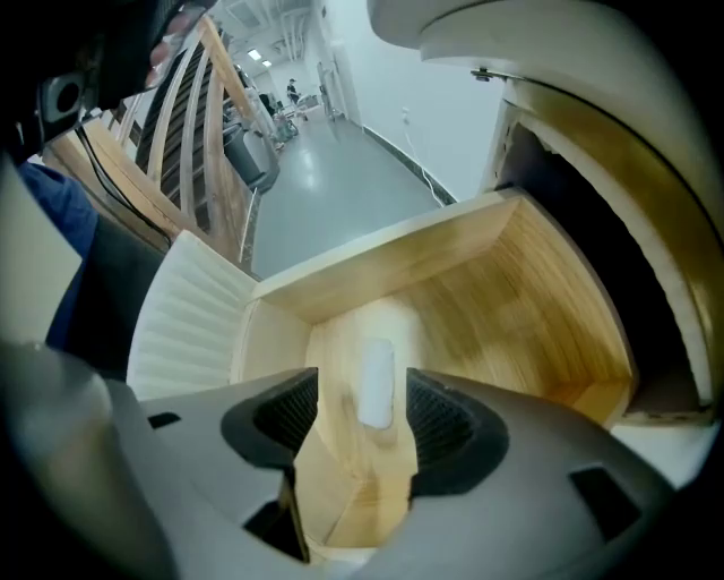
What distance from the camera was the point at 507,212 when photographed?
13.5cm

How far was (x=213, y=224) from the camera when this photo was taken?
82.0 centimetres

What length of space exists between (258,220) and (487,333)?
5.719 ft

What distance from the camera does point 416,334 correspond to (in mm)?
187

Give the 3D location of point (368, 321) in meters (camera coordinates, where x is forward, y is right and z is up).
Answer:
(0.209, 0.008, -0.039)

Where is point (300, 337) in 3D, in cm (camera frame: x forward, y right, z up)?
(19.4, -7.3, -5.7)

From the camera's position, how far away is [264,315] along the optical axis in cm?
13.8

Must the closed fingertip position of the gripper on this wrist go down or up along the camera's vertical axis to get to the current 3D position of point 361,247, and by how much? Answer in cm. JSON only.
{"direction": "up", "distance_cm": 8.6}

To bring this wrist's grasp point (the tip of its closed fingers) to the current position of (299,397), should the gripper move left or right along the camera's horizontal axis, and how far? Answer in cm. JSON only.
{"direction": "left", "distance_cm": 2.4}

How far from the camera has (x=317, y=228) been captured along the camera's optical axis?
114.1 cm

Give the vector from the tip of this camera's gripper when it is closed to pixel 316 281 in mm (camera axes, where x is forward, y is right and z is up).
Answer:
(36, -32, 60)

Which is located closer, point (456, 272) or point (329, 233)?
point (456, 272)

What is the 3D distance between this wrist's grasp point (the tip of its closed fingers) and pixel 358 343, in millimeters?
94

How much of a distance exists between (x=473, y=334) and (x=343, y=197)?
1328 millimetres

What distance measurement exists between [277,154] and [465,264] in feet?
10.213

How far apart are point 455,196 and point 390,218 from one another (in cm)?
40.8

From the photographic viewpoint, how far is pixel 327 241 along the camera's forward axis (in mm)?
1068

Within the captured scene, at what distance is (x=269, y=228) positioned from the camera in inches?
49.68

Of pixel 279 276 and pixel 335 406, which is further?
pixel 335 406

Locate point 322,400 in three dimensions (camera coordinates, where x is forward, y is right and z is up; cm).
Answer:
(17.8, -4.5, -13.1)

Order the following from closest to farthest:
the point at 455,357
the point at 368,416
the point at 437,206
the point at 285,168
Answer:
the point at 368,416
the point at 455,357
the point at 437,206
the point at 285,168

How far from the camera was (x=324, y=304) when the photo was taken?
18.1 centimetres

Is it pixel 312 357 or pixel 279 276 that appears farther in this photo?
pixel 312 357

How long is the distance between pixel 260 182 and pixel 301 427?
2.058 m

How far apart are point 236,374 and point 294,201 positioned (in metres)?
1.583

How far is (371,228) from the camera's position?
103.4 cm

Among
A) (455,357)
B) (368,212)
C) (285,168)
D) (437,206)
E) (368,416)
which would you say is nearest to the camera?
(368,416)
